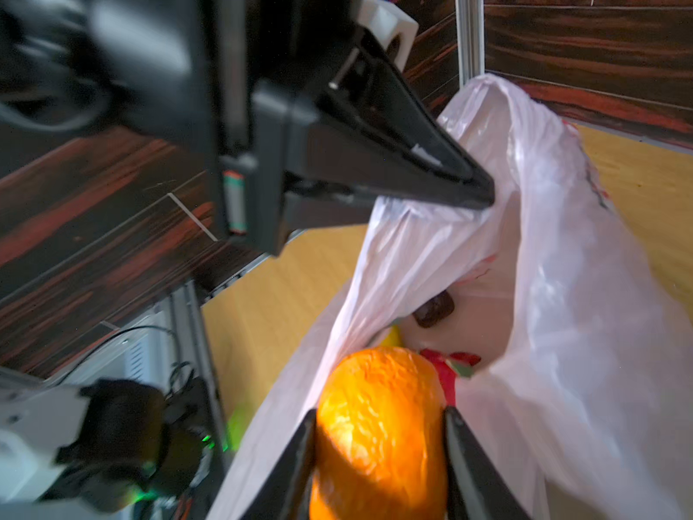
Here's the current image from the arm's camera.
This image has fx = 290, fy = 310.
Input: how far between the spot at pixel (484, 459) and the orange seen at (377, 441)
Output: 0.024m
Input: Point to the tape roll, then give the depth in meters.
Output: There isn't a tape roll in this view.
